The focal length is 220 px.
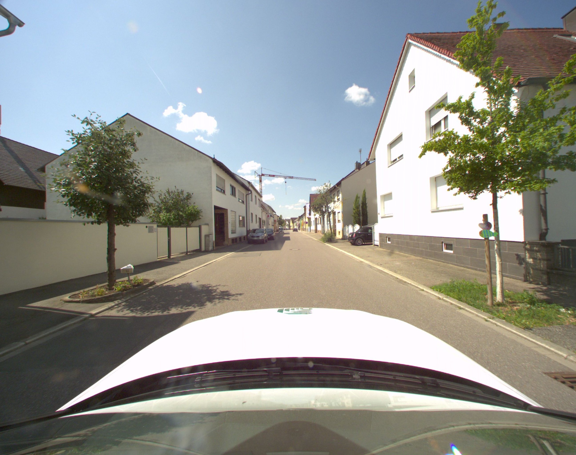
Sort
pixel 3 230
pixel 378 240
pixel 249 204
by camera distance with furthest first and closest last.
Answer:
1. pixel 249 204
2. pixel 378 240
3. pixel 3 230

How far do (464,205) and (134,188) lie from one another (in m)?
9.85

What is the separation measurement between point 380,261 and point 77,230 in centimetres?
1074

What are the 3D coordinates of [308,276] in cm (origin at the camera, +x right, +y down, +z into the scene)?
(49, 151, 657)

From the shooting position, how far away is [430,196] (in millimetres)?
8750

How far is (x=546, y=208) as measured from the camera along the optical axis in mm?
5310

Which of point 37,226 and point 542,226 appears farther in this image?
point 37,226

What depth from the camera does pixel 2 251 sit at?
5.06 metres

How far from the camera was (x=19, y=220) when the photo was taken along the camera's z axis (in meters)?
5.28

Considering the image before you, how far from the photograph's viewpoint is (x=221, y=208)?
18764 millimetres

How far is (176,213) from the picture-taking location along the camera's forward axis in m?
14.8

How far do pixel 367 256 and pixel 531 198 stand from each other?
6078 mm

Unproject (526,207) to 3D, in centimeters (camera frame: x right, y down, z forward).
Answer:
(578, -45, 532)

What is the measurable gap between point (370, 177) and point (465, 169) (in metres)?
22.4

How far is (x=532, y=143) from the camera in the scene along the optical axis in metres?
3.68

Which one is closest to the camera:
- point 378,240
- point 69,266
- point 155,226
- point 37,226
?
point 37,226

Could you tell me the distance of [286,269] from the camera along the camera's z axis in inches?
303

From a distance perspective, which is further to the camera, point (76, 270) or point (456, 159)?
point (76, 270)

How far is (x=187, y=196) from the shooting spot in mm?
15472

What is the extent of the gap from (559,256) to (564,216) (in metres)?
0.97

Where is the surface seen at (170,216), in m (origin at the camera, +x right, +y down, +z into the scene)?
(-8.05, -0.61, 14.25)

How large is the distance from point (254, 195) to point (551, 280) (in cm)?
3088

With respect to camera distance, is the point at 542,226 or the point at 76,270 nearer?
the point at 542,226
